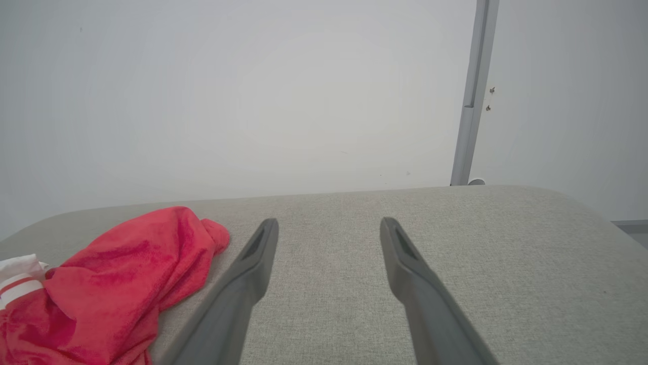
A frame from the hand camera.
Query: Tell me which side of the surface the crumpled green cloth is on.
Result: The crumpled cloth is red, not green, and it's on the left side.
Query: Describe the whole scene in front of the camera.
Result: A grey, fabric-like surface with rounded far corners stretches out in front of a plain pale wall, and two dark grey gripper fingers reach in from the bottom edge. A crumpled red cloth lies on the left, next to something white at the edge of the frame. A grey vertical strip runs up the wall on the right.
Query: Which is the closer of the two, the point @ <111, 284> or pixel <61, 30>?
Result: point @ <111, 284>
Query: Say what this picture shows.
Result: It shows a gripper's two fingers over a grey surface with a rumpled red cloth on the left and a pale wall behind.
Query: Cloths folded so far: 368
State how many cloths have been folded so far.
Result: 368 cloths have been folded so far.
